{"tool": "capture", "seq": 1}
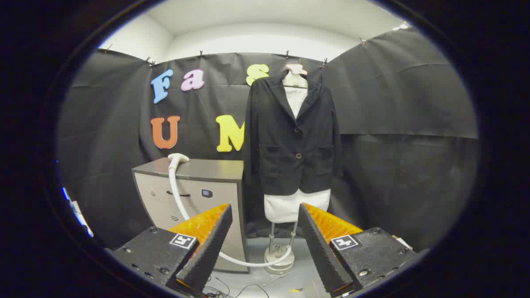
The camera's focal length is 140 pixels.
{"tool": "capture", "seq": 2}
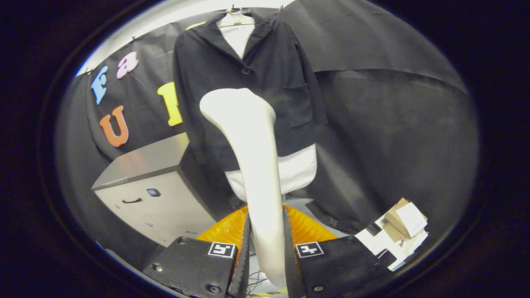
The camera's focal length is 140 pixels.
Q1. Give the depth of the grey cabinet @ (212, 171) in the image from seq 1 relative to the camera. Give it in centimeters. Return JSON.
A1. {"result_cm": 56.5}

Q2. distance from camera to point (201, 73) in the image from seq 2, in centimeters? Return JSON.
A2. {"result_cm": 31.5}

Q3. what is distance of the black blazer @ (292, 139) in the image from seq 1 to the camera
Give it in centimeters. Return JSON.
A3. {"result_cm": 61.0}

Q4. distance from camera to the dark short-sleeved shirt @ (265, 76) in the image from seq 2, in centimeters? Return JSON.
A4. {"result_cm": 37.8}

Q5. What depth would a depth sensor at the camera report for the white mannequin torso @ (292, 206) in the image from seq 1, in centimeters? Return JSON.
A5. {"result_cm": 58.9}

